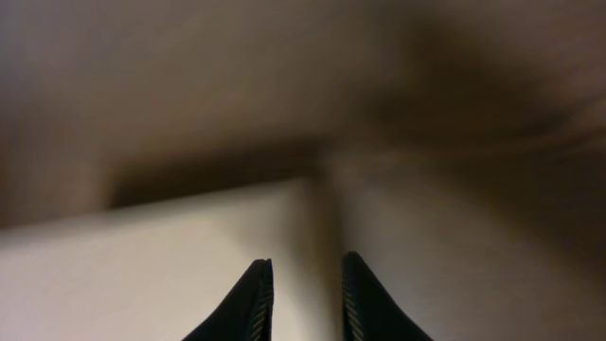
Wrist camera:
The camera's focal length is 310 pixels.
How far away from the viewer does point (574,73) sit? Answer in centimeters.
~23 cm.
How far away from the viewer does point (28,255) sit? Answer in centimeters.
~28 cm.
How far away from the viewer does point (538,321) sit? Answer in centimeters.
~21 cm.
How far away from the viewer does point (356,190) sit? Answer in centimeters.
~24 cm.
How far away from the viewer does point (154,218) sit? Answer in centimeters.
~26 cm.
How far away from the viewer does point (193,113) sit? Answer in centimeters.
~28 cm.
